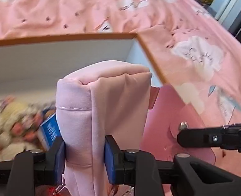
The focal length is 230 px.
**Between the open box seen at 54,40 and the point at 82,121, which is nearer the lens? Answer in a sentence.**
It's the point at 82,121.

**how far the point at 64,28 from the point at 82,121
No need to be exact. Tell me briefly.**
About 0.53 m.

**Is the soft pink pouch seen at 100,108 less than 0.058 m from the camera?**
Nope

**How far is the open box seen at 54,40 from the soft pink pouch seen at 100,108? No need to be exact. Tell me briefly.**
Around 0.30 m, point to point.

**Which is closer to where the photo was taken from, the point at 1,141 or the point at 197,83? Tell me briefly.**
Should be the point at 1,141.

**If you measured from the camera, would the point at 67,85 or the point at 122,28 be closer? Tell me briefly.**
Closer: the point at 67,85

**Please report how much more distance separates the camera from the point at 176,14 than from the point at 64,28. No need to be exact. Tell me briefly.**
Estimated 0.36 m.

